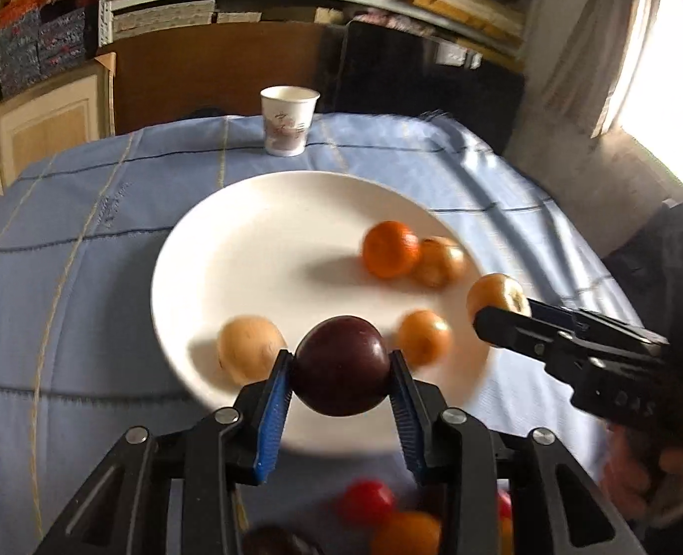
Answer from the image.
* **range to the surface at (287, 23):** 0.824 m
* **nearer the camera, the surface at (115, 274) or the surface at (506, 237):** the surface at (115, 274)
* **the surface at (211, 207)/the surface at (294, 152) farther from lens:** the surface at (294, 152)
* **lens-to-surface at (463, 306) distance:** 0.238 m
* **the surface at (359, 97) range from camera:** 1.052 m
